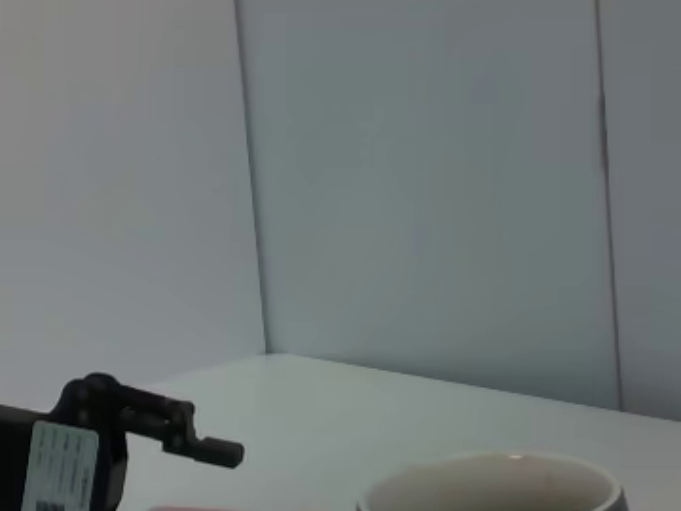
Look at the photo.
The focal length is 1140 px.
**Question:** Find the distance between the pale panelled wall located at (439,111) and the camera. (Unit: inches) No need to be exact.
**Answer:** 34 in

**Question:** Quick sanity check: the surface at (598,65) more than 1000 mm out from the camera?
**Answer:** no

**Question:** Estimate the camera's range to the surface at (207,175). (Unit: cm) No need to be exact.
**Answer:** 102 cm

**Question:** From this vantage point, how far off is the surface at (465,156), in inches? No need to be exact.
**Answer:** 34 in

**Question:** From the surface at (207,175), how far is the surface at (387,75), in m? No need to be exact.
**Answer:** 0.21 m

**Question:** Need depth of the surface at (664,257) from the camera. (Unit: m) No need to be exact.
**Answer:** 0.75 m

